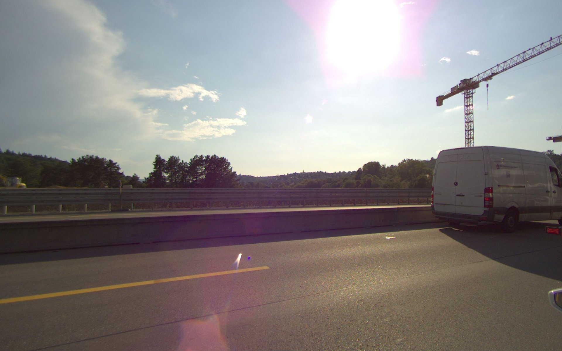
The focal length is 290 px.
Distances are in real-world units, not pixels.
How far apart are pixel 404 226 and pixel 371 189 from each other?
1176 centimetres

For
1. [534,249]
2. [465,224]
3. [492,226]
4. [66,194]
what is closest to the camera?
[534,249]

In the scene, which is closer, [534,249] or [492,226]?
[534,249]

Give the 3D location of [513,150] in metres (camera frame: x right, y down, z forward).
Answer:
(7.53, -0.86, 9.41)

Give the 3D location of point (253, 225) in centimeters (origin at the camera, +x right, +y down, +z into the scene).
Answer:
(-79, 126, 783)

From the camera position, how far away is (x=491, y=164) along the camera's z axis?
8677mm

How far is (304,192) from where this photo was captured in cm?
1876

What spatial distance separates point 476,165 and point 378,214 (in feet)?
10.4

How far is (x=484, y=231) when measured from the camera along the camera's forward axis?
852 centimetres

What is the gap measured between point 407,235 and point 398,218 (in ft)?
8.32

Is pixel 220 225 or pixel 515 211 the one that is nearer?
pixel 220 225

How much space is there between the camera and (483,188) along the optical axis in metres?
8.41

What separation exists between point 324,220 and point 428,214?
3.46 metres

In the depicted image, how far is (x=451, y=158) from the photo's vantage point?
350 inches

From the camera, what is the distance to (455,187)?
867 centimetres

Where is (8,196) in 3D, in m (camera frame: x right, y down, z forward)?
(-12.27, 0.83, 12.86)

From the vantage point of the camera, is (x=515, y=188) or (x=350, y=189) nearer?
(x=515, y=188)

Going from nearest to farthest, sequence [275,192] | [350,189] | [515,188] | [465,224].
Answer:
[515,188], [465,224], [275,192], [350,189]

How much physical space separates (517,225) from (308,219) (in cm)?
713

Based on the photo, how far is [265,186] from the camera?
17.8 metres

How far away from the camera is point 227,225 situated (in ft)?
24.8

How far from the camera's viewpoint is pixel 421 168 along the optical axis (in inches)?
389

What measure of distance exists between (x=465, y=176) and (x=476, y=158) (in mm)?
596
